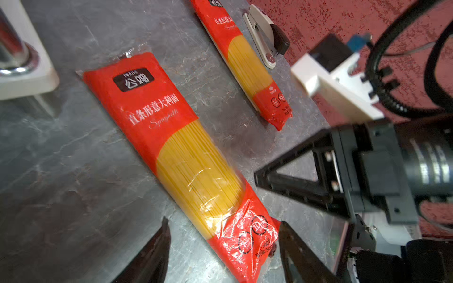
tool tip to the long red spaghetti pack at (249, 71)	27.1 centimetres
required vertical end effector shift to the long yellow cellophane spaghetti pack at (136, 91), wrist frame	5.2 centimetres up
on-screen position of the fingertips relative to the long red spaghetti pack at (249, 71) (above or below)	below
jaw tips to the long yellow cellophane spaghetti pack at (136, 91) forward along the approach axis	12.9 centimetres
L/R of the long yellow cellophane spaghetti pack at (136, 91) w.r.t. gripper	left
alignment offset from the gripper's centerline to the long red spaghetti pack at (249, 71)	5.0 centimetres right, 6.3 centimetres up
